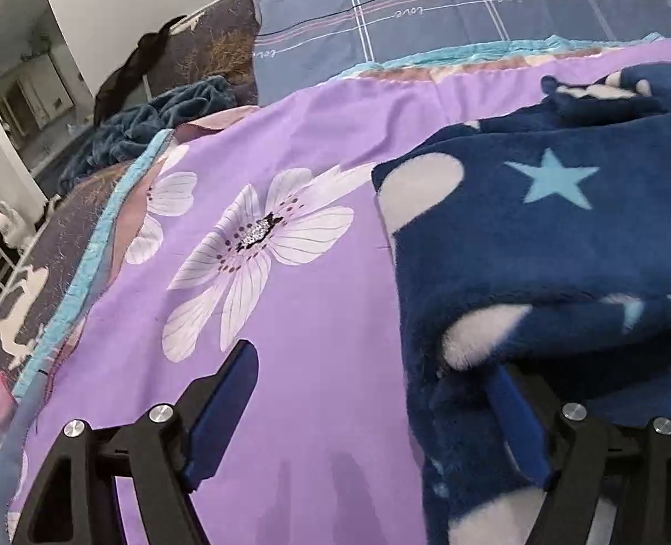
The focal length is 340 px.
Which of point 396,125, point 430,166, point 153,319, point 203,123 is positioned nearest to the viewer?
point 430,166

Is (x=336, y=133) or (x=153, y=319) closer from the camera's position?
(x=153, y=319)

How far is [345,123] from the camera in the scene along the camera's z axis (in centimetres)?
45.5

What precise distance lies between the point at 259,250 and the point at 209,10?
0.988m

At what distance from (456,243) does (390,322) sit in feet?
0.179

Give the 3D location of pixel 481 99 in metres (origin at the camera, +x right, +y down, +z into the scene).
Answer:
(0.225, -0.272, 0.455)

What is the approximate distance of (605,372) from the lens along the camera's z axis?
0.087m

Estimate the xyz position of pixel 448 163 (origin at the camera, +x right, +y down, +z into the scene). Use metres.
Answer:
(0.064, -0.063, 0.182)

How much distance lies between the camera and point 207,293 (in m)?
0.290

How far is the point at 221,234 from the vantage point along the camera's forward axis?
0.346m

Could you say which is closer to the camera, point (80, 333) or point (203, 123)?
point (80, 333)

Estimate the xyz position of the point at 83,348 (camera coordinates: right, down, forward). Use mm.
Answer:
(-289, 89, 306)

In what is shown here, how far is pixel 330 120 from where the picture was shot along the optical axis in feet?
1.511

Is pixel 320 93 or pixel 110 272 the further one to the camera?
pixel 320 93

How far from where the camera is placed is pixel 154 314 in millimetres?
296

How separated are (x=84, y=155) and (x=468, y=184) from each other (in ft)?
3.300

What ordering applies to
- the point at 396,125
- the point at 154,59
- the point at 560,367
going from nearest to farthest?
the point at 560,367
the point at 396,125
the point at 154,59

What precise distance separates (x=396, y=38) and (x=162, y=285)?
2.227 ft

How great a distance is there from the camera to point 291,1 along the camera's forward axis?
0.690 meters

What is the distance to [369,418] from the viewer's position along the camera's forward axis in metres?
0.140

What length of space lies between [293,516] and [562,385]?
12.2cm

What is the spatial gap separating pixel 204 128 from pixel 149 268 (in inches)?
10.84

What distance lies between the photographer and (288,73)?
68.1cm
